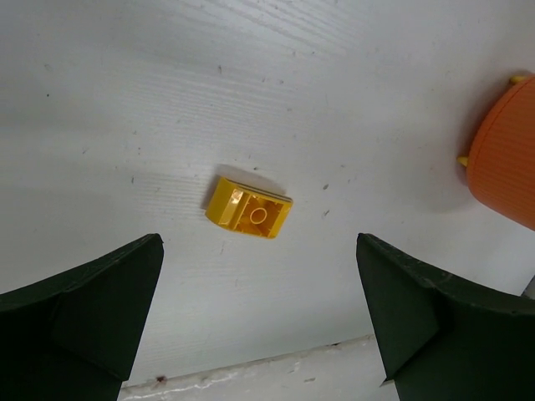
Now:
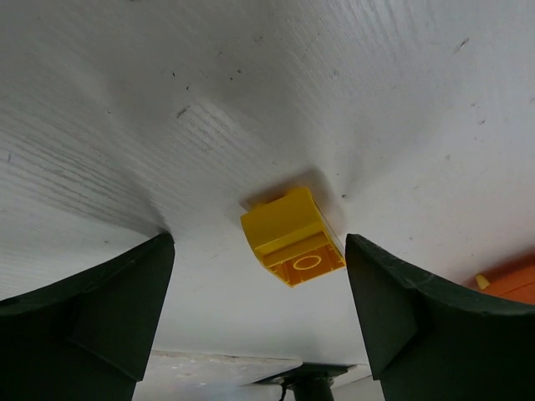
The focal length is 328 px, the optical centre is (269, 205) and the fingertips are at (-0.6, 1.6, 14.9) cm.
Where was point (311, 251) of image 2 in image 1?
[253, 207]
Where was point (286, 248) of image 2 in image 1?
[236, 213]
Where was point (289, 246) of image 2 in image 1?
[236, 211]
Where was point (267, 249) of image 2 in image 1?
[226, 220]
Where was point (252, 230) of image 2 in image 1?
[212, 215]
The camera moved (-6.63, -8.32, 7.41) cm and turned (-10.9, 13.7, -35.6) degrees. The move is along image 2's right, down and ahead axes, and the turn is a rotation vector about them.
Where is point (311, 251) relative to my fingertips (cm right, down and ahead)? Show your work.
Same point in image 1: (253, 207)
Lens distortion: small
With the camera's turn undone = (253, 207) rotated by (10.9, -13.7, 35.6) degrees = (197, 111)
Parallax in y = 111 - 251 = -140 px
Pixels from centre = 111 - 205 = -94 px
Depth = (focal length × move down - pixels from centre × move ahead) / parallax = (328 × (-8.32) - (-94) × 7.41) / (-140) = (-2728.96 - (-696.54)) / (-140) = -2032.42 / (-140) = 14.5 cm
Right of the camera = (x - centre x) × depth / focal length = (311 - 269) × 14.5 / 328 = 1.9 cm
Down from the camera = (y - centre y) × depth / focal length = (251 - 205) × 14.5 / 328 = 2.0 cm
From the fingertips = (right, down, depth) - fingertips = (1.9, 2.0, 14.5) - (-0.6, 1.6, 14.9) = (2.5, 0.4, -0.4) cm
If I closed now, would that point be between the fingertips? maybe
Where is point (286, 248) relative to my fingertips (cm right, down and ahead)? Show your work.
Same point in image 1: (236, 213)
Lens distortion: small
With the camera's turn undone = (236, 213) rotated by (10.9, -13.7, 35.6) degrees = (178, 105)
Parallax in y = 105 - 248 = -143 px
Pixels from centre = 105 - 205 = -100 px
Depth = (focal length × move down - pixels from centre × move ahead) / parallax = (328 × (-8.32) - (-100) × 7.41) / (-143) = (-2728.96 - (-741)) / (-143) = -1987.96 / (-143) = 13.9 cm
Right of the camera = (x - centre x) × depth / focal length = (286 - 269) × 13.9 / 328 = 0.7 cm
Down from the camera = (y - centre y) × depth / focal length = (248 - 205) × 13.9 / 328 = 1.8 cm
From the fingertips = (right, down, depth) - fingertips = (0.7, 1.8, 13.9) - (-0.6, 1.6, 14.9) = (1.3, 0.2, -1.0) cm
If I closed now, would that point be between the fingertips? yes
